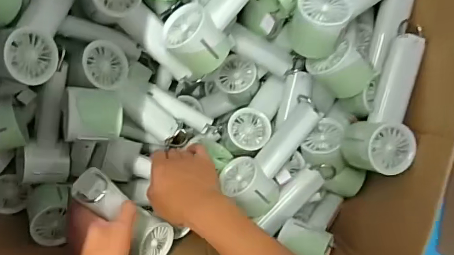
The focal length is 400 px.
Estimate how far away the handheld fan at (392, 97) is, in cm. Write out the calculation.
Endpoints: (411, 33), (373, 172)
Real size ~ 18.7 cm
Size in pixels = sqrt((411 - 373)**2 + (172 - 33)**2) = 144 px
Distance = focal length * real size / size in pixels = 400 * 18.7 / 144 = 51.9 cm
